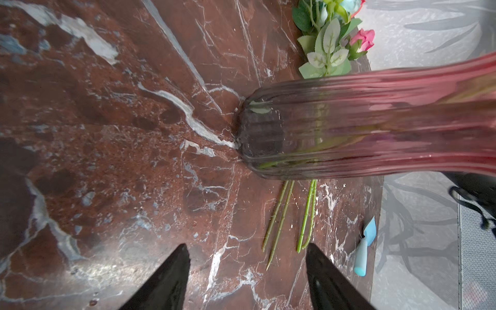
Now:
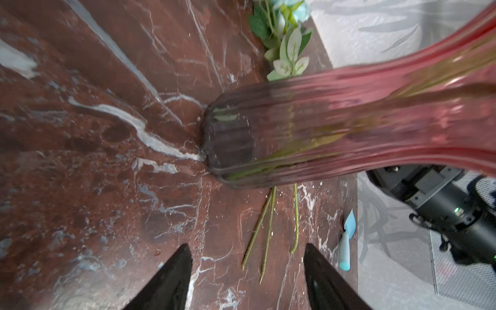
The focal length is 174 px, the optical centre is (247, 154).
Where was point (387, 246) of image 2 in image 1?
[408, 261]
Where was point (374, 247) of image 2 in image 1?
[393, 259]
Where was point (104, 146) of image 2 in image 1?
[160, 126]
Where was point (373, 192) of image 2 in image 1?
[399, 202]
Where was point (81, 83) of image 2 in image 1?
[147, 71]
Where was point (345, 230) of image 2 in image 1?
[364, 236]
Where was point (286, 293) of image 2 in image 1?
[299, 284]
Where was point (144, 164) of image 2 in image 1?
[189, 146]
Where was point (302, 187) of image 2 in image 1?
[325, 186]
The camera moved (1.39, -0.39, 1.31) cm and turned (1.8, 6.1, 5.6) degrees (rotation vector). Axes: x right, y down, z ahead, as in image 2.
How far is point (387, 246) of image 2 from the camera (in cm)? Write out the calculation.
Match in image 1: (408, 261)
Lens distortion: small, but non-square pixels can throw off triangulation
Depth by eye ~ 66.4 cm
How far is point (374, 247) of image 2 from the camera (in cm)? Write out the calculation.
Match in image 1: (393, 259)
Lens distortion: small, but non-square pixels can throw off triangulation
Depth by eye ~ 68.6 cm
